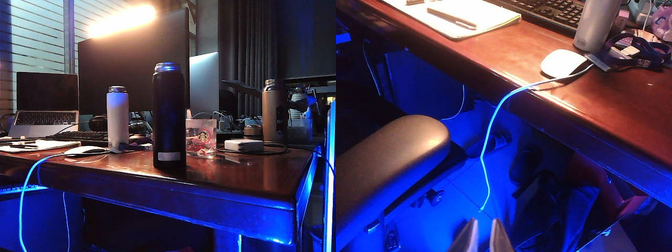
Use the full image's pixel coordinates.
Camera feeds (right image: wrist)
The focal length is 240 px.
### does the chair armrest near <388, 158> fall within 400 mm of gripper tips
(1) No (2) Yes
2

